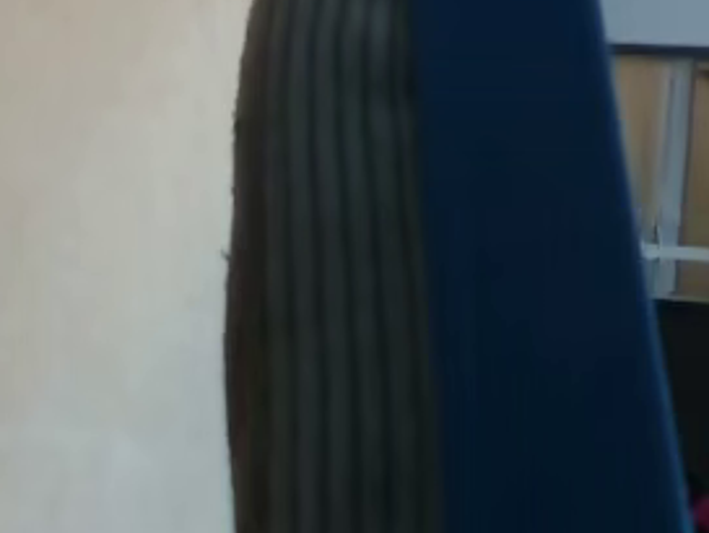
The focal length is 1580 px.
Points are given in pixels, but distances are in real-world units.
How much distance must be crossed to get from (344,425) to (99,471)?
0.642 meters

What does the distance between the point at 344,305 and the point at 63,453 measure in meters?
0.612

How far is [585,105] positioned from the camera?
9.2 centimetres

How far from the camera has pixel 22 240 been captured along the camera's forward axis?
2.098 ft

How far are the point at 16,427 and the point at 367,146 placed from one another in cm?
57.5

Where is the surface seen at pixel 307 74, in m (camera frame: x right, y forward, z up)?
(-0.003, 0.094, 0.011)

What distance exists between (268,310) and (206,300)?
0.711m

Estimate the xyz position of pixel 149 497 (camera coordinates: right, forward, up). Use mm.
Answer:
(-98, 756, -110)

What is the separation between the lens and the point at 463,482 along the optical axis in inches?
3.20

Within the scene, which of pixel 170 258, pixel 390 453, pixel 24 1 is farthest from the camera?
pixel 170 258

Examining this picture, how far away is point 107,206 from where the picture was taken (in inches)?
27.54

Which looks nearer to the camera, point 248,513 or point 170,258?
point 248,513

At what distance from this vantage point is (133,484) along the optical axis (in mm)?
739

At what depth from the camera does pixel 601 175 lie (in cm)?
8.9

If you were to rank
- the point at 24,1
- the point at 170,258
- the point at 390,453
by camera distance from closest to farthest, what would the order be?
1. the point at 390,453
2. the point at 24,1
3. the point at 170,258

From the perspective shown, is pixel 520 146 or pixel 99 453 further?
pixel 99 453

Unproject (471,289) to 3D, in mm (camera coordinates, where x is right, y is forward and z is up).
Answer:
(6, 86, -1)

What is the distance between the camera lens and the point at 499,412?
8.3cm

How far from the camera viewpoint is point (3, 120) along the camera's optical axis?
62.2 centimetres

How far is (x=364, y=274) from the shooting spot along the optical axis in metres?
0.087

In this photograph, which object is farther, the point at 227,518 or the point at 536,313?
the point at 227,518
